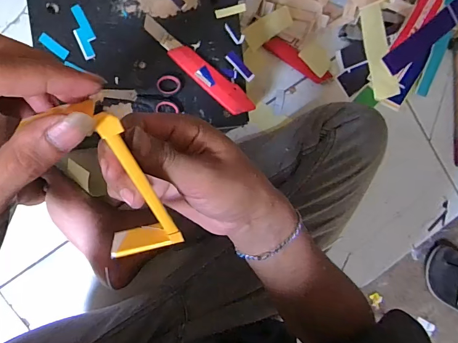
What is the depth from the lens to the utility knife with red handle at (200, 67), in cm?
49.1
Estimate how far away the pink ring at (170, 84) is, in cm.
49.1
